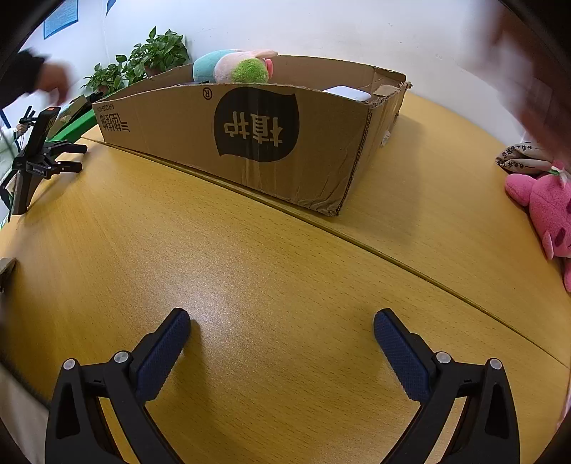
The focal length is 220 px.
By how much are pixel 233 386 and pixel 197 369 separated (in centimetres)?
2.2

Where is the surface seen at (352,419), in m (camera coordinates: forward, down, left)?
(0.082, 0.088, -0.035)

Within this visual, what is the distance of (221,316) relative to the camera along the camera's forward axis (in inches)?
4.54

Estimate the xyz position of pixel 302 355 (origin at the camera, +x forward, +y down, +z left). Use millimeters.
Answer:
(104, 57, -10)

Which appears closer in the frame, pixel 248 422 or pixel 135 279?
pixel 248 422

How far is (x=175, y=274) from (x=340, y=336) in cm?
10.8

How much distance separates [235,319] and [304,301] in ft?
0.131

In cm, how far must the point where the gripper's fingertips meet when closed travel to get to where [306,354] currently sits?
3.4

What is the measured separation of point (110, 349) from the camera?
96 millimetres

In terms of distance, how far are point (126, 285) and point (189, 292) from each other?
0.052 m

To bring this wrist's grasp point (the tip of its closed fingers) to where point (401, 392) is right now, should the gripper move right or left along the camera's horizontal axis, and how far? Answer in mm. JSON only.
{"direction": "right", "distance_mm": 64}

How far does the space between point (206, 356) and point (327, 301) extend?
75mm

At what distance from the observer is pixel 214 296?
0.401 feet

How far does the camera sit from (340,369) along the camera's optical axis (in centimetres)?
9.9

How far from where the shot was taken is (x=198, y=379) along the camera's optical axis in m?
0.094

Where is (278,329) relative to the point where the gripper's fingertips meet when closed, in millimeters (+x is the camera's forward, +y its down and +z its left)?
(-17, 8, 3)

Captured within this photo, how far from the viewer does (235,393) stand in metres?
0.091

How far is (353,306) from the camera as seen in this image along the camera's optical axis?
0.390 feet

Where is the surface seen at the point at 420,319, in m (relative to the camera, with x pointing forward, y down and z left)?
(0.111, 0.045, -0.085)

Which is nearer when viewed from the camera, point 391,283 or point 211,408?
point 211,408

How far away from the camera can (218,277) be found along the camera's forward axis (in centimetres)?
12.9

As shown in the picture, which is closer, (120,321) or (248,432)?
(248,432)

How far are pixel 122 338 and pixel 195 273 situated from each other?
67mm

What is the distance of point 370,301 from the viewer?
0.120 meters
